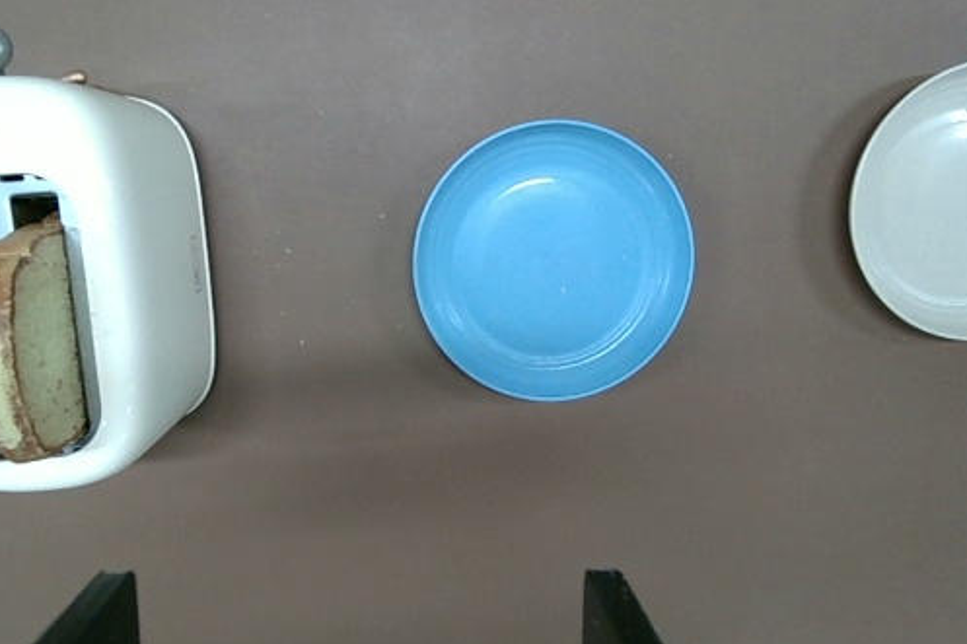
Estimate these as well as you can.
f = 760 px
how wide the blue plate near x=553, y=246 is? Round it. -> approximately 20 centimeters
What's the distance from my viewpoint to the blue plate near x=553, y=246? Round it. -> approximately 55 centimeters
